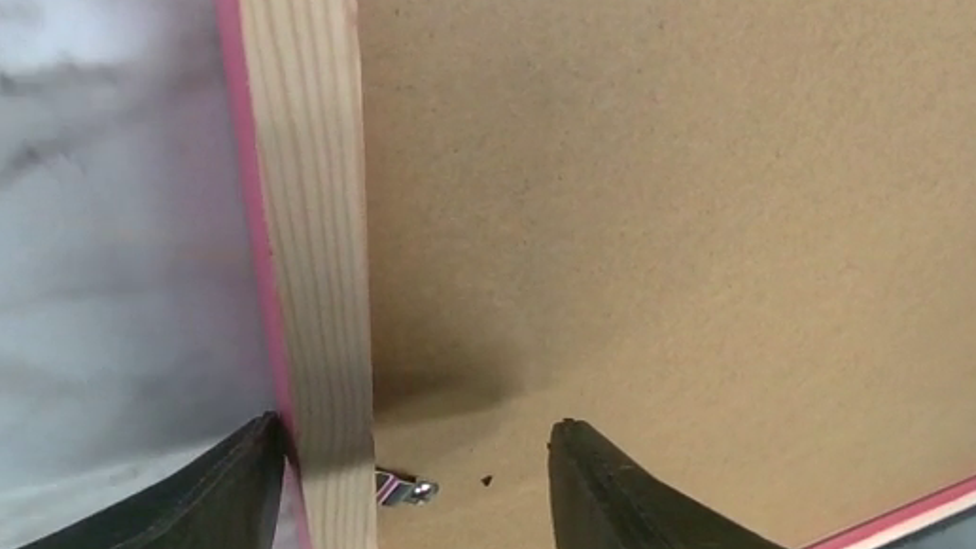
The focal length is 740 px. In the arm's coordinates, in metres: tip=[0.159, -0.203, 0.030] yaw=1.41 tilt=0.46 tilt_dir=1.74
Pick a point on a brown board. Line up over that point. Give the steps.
Brown board: at (712, 188)
Where the gripper would land: (405, 405)
Offset right in the image: about 0.069 m
Offset up in the image: about 0.036 m
Image right, in the arm's axes = (cos(yaw), sin(yaw)) = (cos(1.41), sin(1.41)) = (0.160, 0.987)
Image up, in the arm's axes = (-sin(yaw), cos(yaw)) = (-0.987, 0.160)
Move = offset right * image right + offset up * image up = 0.069 * (0.160, 0.987) + 0.036 * (-0.987, 0.160) = (-0.024, 0.074) m
Goal = tip + move = (0.159, -0.203) + (-0.024, 0.074) = (0.135, -0.129) m
Length of the move = sqrt((-0.024)^2 + 0.074^2) = 0.078 m
Already lined up (within 0.02 m)? 0.078 >= 0.02, so no
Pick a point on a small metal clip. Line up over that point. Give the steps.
Small metal clip: at (394, 487)
Where the gripper would land: (405, 405)
Offset right in the image: about -0.004 m
Offset up in the image: about -0.023 m
Image right, in the arm's axes = (cos(yaw), sin(yaw)) = (cos(1.41), sin(1.41)) = (0.160, 0.987)
Image up, in the arm's axes = (-sin(yaw), cos(yaw)) = (-0.987, 0.160)
Move = offset right * image right + offset up * image up = -0.004 * (0.160, 0.987) + (-0.023) * (-0.987, 0.160) = (0.022, -0.008) m
Goal = tip + move = (0.159, -0.203) + (0.022, -0.008) = (0.181, -0.211) m
Length of the move = sqrt(0.022^2 + (-0.008)^2) = 0.023 m
Already lined up (within 0.02 m)? 0.023 >= 0.02, so no
